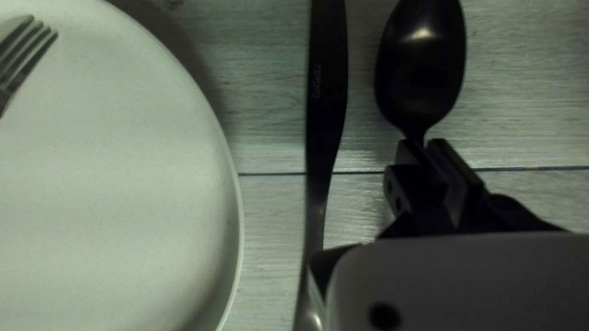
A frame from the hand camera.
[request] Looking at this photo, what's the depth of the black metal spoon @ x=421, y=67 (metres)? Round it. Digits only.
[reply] 0.15
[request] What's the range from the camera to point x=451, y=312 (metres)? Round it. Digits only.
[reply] 0.07
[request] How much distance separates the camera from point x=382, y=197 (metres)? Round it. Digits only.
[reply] 0.12
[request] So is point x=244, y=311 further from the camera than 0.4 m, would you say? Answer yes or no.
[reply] no
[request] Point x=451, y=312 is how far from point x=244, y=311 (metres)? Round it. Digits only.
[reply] 0.16
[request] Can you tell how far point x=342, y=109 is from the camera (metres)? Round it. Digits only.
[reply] 0.18
